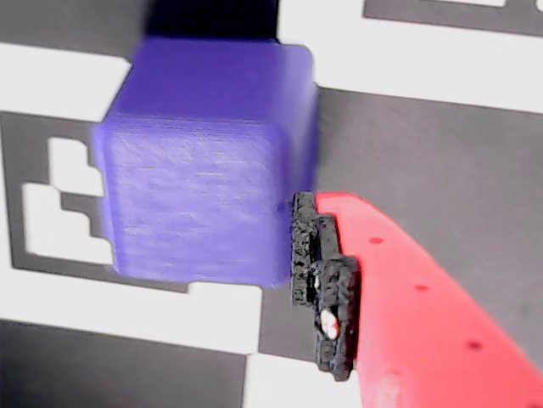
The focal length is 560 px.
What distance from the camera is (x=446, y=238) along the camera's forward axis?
9.1cm

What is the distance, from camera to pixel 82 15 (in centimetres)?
8.2

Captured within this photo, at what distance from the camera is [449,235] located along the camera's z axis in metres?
0.091

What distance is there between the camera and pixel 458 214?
3.50 inches
